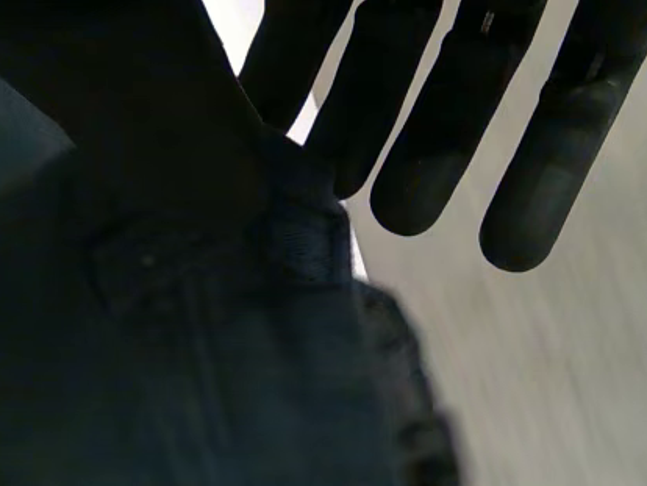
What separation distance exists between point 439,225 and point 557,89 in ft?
1.79

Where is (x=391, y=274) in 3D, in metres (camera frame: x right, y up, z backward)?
(0.074, -0.034, -0.675)

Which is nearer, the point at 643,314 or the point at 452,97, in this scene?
the point at 452,97

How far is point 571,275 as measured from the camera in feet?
1.93

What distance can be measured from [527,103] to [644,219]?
0.17m

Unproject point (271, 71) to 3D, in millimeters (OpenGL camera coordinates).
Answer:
(-11, 37, -134)

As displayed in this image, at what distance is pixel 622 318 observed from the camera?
55.9 centimetres

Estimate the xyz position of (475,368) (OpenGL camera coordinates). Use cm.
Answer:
(15.2, -12.5, -61.2)

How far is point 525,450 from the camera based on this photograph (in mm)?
575

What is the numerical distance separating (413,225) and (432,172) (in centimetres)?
1.3

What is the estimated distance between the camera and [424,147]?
0.444ft

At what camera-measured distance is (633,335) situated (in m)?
0.55

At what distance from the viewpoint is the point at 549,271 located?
1.960 feet

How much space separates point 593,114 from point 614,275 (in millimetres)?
505

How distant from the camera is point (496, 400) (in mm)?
597

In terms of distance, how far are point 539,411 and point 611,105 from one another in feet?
1.70

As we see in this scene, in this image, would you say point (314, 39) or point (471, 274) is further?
point (471, 274)

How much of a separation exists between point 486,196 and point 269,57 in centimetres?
53.9

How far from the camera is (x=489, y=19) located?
13.0 centimetres

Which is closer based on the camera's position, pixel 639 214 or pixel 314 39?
pixel 314 39

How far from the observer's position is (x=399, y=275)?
670 mm
